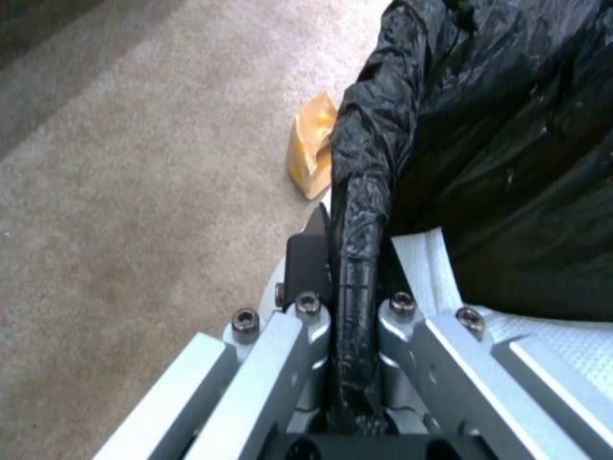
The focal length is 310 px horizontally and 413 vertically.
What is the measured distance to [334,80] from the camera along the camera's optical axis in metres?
0.797

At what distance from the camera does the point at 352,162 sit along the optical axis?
112 mm

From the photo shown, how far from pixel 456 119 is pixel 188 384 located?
160 millimetres

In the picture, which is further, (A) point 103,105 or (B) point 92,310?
(A) point 103,105

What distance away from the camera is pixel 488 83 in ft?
0.519

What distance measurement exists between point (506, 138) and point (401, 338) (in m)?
0.150

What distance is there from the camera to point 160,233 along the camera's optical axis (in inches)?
19.49

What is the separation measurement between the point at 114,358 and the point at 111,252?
0.122m

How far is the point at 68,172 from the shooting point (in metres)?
0.498

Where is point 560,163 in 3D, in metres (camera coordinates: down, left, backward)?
(-0.029, -0.151, -0.185)

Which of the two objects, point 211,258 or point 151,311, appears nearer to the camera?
point 151,311

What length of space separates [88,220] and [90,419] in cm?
21.9

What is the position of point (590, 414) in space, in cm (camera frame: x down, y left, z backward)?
(2.7, -5.6, -6.1)

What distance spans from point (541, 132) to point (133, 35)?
759mm

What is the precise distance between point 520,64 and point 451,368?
5.58 inches

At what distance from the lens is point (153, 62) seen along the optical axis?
0.655 metres

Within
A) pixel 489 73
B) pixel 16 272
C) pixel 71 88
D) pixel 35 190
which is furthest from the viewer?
pixel 71 88

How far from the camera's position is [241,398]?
2.59 inches

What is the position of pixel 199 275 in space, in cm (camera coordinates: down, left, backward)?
(5.2, 16.4, -48.3)

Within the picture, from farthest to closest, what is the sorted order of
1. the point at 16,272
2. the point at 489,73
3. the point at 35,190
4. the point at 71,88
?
the point at 71,88 → the point at 35,190 → the point at 16,272 → the point at 489,73

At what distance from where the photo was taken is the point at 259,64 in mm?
744

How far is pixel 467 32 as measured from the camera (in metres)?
0.146

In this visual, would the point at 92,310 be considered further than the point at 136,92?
No
